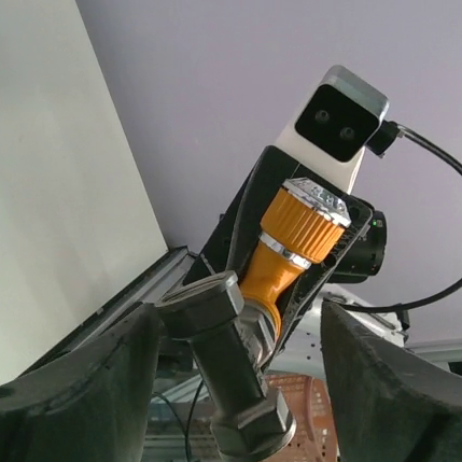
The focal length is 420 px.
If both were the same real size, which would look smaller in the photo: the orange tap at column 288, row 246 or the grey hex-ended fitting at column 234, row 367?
The orange tap.

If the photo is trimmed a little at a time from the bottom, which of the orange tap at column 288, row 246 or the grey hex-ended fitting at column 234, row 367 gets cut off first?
The grey hex-ended fitting.

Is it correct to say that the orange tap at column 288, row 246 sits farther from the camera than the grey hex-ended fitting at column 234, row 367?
Yes.

